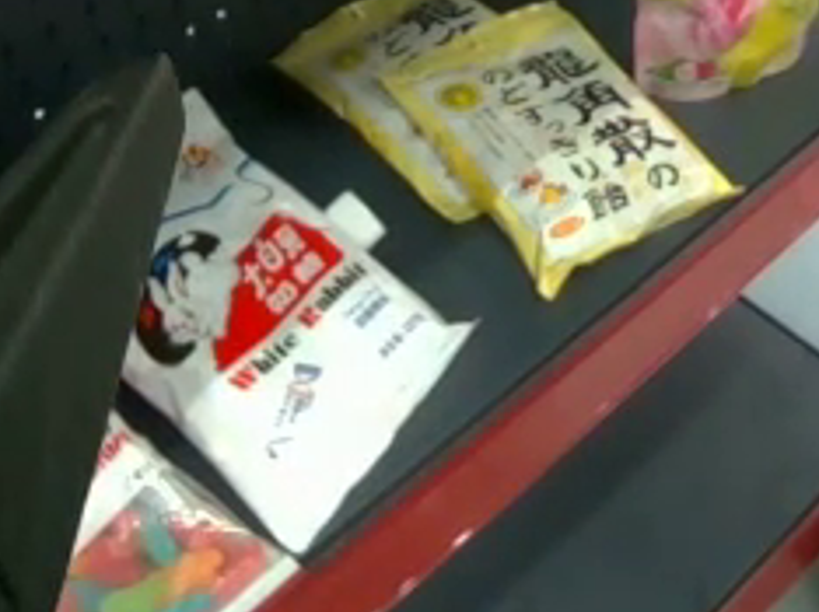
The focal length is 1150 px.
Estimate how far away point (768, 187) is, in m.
0.634
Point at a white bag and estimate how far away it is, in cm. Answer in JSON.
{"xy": [292, 347], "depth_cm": 53.4}
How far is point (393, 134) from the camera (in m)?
0.656
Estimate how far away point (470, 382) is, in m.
0.559
